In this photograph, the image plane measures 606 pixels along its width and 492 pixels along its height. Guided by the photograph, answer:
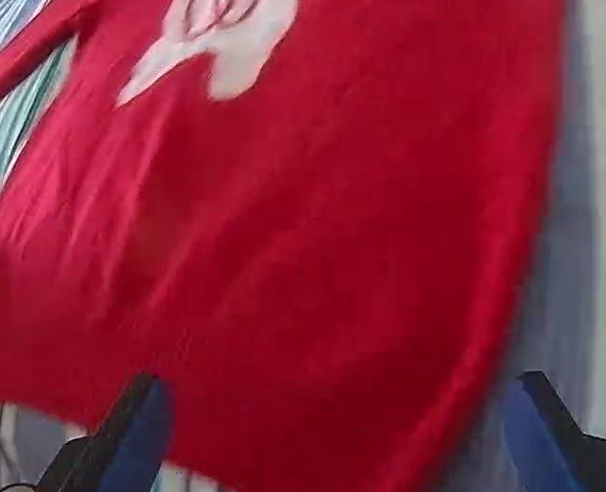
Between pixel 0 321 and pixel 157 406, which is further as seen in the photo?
pixel 0 321

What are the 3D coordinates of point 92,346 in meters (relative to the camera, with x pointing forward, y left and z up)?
(0.244, 0.093, -0.045)

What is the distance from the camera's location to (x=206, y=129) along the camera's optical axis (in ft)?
0.86

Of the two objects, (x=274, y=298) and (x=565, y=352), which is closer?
(x=565, y=352)

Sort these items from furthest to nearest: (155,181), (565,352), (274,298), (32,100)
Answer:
(32,100) > (155,181) > (274,298) > (565,352)

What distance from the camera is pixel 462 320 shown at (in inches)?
6.43

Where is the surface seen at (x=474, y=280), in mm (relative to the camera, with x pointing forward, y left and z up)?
(166, -50, -10)

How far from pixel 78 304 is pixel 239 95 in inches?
4.88

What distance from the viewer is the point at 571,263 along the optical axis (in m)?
0.16

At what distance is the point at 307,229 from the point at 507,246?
0.07 m

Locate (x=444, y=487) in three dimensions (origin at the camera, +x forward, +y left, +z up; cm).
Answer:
(15.3, -4.0, -6.9)

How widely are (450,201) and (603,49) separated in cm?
8.3

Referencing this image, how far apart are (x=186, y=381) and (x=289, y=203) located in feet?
0.25

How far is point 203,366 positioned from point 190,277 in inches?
1.46

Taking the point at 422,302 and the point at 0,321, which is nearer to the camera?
the point at 422,302

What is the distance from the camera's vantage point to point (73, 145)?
0.34m

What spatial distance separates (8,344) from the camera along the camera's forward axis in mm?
288

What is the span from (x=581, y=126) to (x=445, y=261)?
66 millimetres

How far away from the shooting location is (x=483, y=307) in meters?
0.16

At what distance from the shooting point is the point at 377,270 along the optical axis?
0.19 meters

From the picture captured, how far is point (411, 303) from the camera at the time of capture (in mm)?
176

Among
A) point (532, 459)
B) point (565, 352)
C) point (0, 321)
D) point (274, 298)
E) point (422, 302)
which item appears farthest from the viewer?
point (0, 321)

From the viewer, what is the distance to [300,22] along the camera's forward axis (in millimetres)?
268
